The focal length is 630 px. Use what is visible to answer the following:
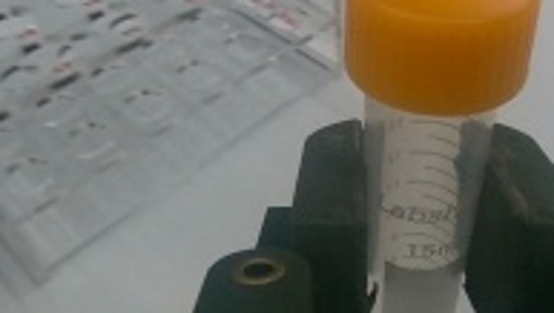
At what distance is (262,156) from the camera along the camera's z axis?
0.259m

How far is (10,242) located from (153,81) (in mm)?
79

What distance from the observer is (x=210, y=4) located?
0.220 metres

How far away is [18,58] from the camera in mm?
209

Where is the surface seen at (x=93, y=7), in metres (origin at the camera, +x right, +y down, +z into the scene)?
(-0.061, -0.050, 0.224)

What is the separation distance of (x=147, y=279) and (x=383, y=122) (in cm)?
17.7

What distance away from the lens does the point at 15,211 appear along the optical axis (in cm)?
21.2

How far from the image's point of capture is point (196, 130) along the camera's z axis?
0.270 m

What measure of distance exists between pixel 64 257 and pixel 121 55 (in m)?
0.078

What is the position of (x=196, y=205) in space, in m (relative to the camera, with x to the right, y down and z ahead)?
(-0.030, 0.019, 0.246)

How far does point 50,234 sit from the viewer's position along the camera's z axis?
0.797ft

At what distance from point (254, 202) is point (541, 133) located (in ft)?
0.395

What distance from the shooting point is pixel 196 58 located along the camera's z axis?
25.8cm

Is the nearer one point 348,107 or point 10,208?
point 10,208

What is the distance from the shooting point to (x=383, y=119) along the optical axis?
64 mm

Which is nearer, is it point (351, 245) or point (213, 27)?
point (351, 245)

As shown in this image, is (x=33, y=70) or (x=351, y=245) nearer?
(x=351, y=245)
